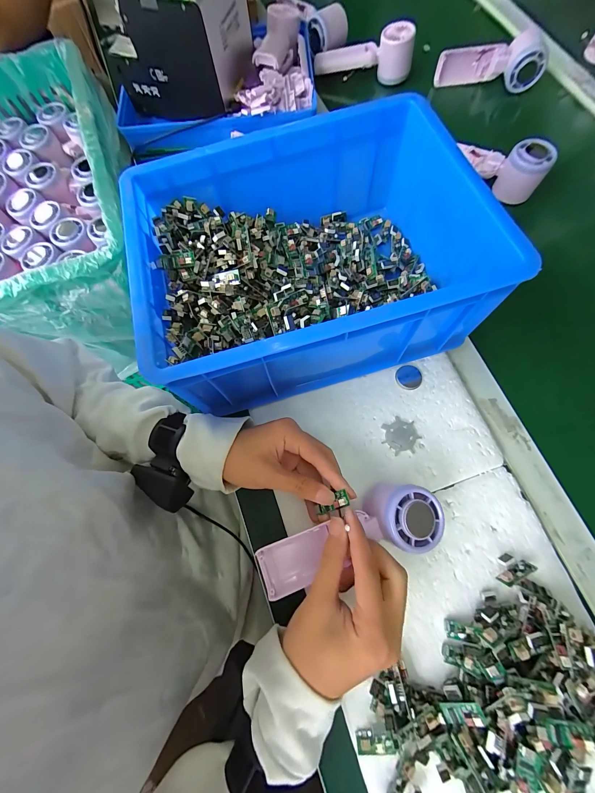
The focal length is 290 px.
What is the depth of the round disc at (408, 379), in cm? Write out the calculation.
Edges: (395, 377), (422, 377)
True size ~ 3.2 cm
Size in the image = 422 - 395 = 27 px
Distance from the camera = focal length * true size / size in the image = 290 * 3.2 / 27 = 34.4 cm
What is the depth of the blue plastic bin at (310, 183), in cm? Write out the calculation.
Edges: (137, 361), (537, 249)
True size ~ 46.1 cm
Size in the image = sqrt((537 - 137)**2 + (361 - 249)**2) = 415 px
Distance from the camera = focal length * true size / size in the image = 290 * 46.1 / 415 = 32.2 cm
